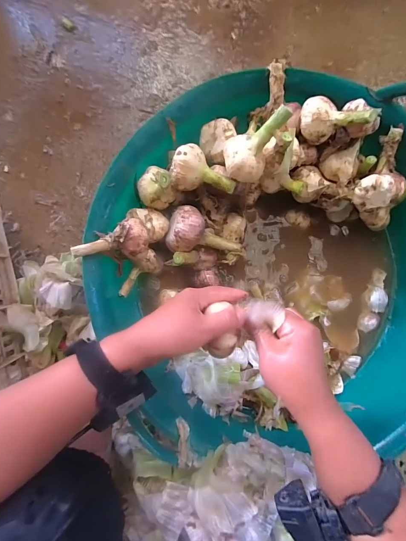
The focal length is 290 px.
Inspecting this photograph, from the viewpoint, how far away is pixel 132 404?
302 millimetres

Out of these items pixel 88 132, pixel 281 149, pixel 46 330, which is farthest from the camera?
pixel 88 132

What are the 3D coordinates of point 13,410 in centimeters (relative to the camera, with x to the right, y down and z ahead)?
(-15.3, 11.4, 23.1)

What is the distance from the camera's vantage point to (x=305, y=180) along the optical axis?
1.463 ft

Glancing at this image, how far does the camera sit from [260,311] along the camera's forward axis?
11.29 inches

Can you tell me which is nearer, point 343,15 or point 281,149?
point 281,149

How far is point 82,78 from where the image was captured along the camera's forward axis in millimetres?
578

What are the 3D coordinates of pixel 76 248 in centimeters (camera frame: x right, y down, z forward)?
(-15.4, -2.6, 35.5)

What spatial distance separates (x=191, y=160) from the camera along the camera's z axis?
0.391 meters

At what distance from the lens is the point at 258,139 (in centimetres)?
38.1

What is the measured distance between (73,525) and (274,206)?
0.483 m

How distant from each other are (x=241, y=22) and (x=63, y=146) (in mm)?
442

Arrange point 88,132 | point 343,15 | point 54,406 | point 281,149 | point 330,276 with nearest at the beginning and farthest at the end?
point 54,406 → point 281,149 → point 330,276 → point 88,132 → point 343,15

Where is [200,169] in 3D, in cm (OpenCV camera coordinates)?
(-0.4, -13.5, 40.3)

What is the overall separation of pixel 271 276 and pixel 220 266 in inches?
3.46

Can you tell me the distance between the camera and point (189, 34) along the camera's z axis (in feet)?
1.964

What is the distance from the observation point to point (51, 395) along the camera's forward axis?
9.62 inches

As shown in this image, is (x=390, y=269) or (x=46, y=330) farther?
(x=390, y=269)

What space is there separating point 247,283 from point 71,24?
60.3 cm

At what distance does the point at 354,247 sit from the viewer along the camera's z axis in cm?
51.9

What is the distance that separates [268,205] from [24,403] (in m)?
0.444

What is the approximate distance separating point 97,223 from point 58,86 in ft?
1.226

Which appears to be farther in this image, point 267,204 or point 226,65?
point 226,65
